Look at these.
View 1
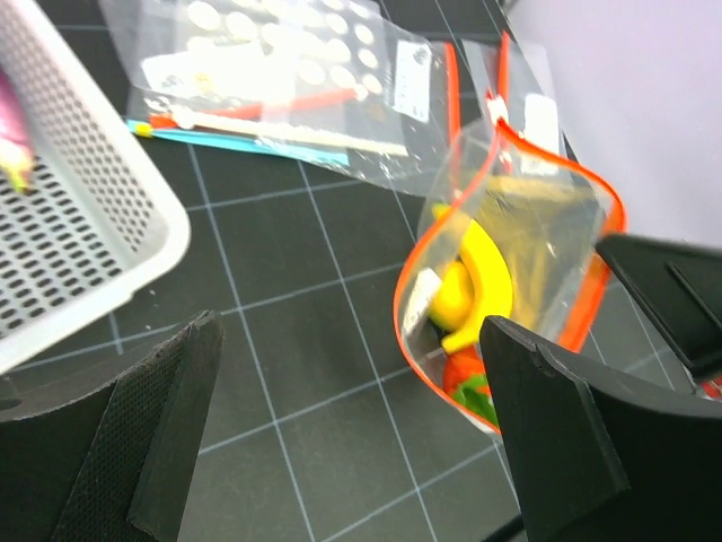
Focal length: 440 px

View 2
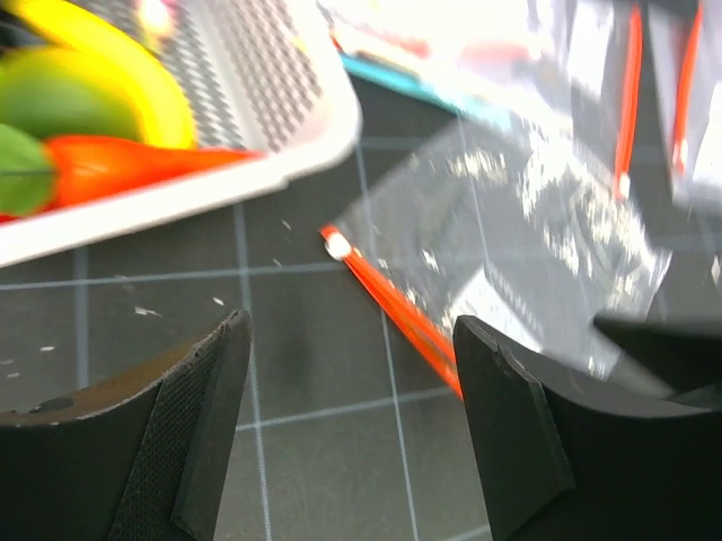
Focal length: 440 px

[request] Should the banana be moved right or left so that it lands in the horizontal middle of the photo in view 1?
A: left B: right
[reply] A
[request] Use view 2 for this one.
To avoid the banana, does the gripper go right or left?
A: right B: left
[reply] A
